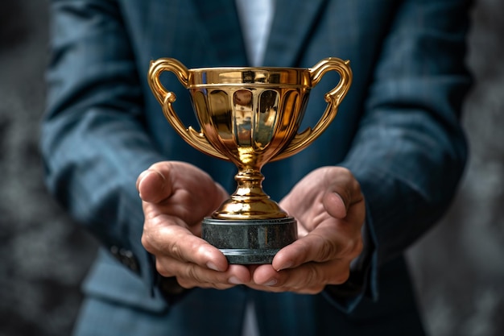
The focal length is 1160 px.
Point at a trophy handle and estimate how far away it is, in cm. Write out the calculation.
Location: (328, 98)
Endpoints: (284, 158), (344, 60)
Size in pixels = √((344 − 284)² + (158 − 60)²) = 115 px
True size ≈ 9.6 cm
Distance = focal length × true size ÷ size in pixels = 1160 × 9.6 ÷ 115 = 96.8 cm
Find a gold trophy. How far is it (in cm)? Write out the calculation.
Location: (249, 142)
Endpoints: (249, 68), (249, 263)
Size in pixels = 263 − 68 = 195 px
True size ≈ 16.1 cm
Distance = focal length × true size ÷ size in pixels = 1160 × 16.1 ÷ 195 = 95.8 cm
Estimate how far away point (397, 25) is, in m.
1.255
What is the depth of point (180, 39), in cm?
121.2
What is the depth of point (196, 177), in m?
1.018
